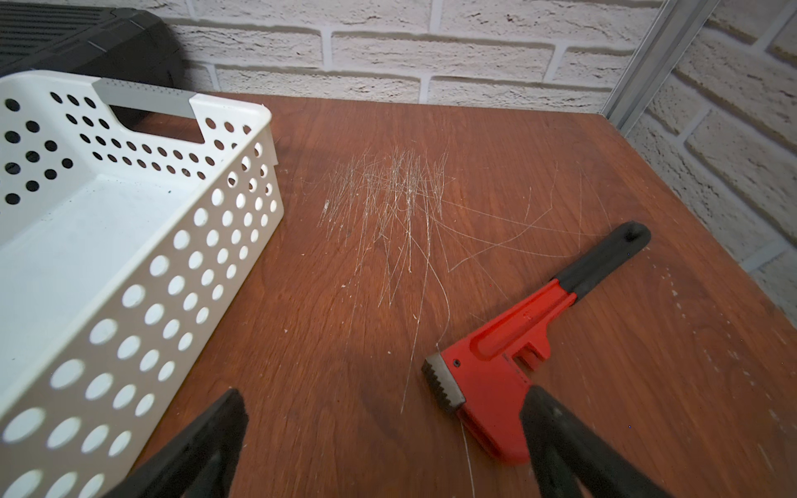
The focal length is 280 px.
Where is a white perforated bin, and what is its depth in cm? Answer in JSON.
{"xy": [139, 220], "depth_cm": 22.7}
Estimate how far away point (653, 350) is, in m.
0.176
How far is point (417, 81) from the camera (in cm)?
40.2
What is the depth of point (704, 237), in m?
0.240
